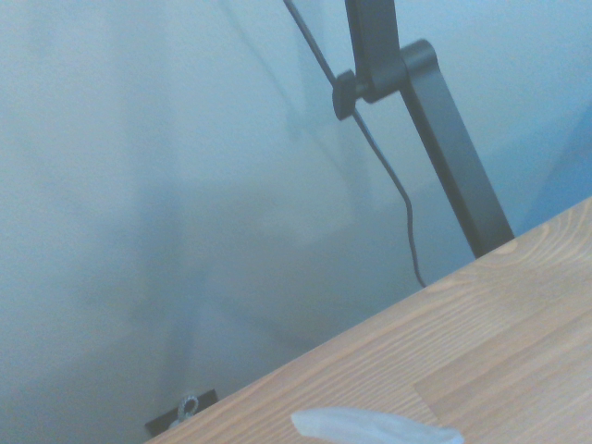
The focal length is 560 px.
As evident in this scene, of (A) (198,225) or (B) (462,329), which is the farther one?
(A) (198,225)

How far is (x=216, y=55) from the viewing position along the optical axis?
0.583 meters

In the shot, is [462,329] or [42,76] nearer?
[462,329]

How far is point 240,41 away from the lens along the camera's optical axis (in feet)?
1.926

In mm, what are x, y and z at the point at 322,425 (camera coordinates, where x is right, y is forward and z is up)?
(15, 285, -100)

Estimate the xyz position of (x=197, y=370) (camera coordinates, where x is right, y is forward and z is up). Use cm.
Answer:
(-15.3, 89.6, -22.7)

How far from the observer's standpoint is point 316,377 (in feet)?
0.995

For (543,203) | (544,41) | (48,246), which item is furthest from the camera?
(543,203)

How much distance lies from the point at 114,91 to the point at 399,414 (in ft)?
1.378

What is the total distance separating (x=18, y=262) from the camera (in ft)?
2.018

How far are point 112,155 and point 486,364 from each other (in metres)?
0.442

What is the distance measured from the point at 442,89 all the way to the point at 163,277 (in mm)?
420

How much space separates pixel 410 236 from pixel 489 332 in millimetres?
644

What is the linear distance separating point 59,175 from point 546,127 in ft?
2.551

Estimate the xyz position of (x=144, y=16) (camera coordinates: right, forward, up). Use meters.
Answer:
(-0.138, 0.523, 0.197)

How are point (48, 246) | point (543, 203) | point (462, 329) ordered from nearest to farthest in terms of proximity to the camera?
point (462, 329)
point (48, 246)
point (543, 203)

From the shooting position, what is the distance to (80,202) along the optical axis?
2.000 feet

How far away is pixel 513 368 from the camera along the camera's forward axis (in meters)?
0.295

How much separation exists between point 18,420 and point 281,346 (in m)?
0.414

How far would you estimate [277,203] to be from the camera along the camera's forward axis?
763mm

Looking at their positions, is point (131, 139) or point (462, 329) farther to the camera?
point (131, 139)

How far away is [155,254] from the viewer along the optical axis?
707mm

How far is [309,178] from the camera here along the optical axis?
767 millimetres
